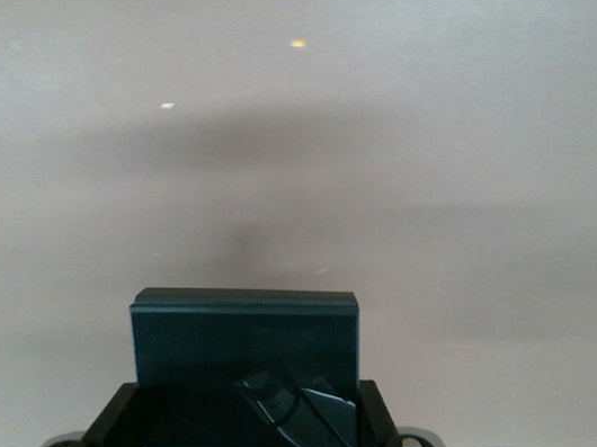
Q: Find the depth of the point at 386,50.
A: 23.0 centimeters
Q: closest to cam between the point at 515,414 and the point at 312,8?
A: the point at 312,8
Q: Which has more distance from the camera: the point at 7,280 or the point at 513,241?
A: the point at 7,280
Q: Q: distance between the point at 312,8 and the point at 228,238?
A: 13.9 centimeters
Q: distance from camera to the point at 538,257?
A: 25.6 centimeters
